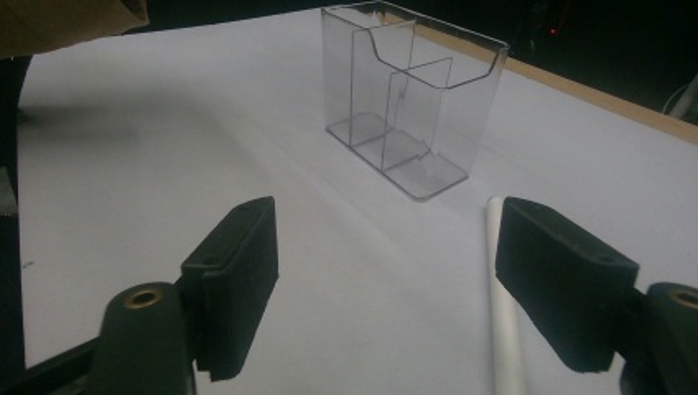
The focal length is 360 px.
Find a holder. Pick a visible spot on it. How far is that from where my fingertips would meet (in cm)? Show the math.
Where the fingertips would meet: pixel (377, 218), depth ≈ 11.2 cm
Holder: pixel (412, 106), depth ≈ 22.1 cm
Forward = object depth - fingertip depth = 22.1 - 11.2 = 10.9 cm
Right of the fingertips ≈ 3.0 cm
Down from the fingertips ≈ -6.3 cm
Distance = sqrt(forward^2 + right^2 + down^2) = sqrt(10.9^2 + 3.0^2 + (-6.3)^2) = 12.9 cm
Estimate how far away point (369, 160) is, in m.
0.286
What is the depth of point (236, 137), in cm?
31.4
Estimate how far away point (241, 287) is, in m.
0.073
